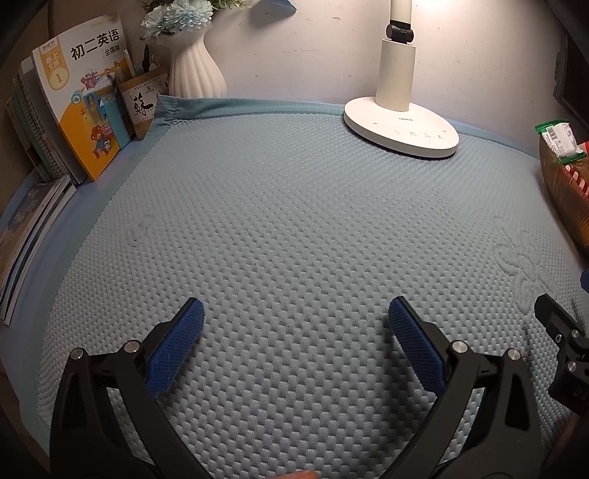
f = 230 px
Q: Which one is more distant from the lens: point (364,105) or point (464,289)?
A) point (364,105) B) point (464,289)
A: A
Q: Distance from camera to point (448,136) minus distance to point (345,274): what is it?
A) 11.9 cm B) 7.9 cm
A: B
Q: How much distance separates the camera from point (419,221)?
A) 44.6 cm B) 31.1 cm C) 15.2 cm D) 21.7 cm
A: C
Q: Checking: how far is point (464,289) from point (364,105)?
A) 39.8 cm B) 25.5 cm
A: B
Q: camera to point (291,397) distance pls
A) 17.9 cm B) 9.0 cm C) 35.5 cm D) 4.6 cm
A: B
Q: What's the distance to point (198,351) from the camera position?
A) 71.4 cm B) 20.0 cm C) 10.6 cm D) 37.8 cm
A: C
